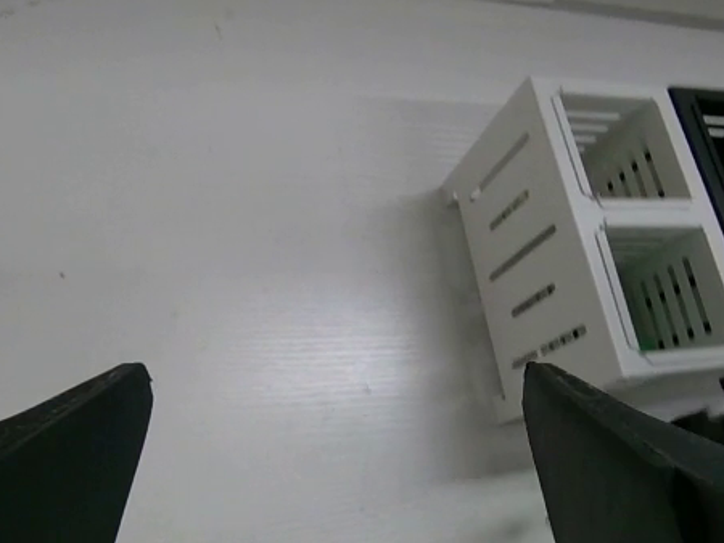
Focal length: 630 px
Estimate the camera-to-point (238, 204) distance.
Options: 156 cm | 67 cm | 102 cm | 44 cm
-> 44 cm
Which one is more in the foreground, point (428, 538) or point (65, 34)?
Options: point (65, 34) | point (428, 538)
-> point (428, 538)
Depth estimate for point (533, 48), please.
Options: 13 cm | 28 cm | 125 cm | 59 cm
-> 59 cm
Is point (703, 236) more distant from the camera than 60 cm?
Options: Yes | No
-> No
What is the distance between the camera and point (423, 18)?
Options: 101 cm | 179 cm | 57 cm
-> 57 cm
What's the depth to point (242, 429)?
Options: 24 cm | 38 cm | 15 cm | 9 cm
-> 38 cm
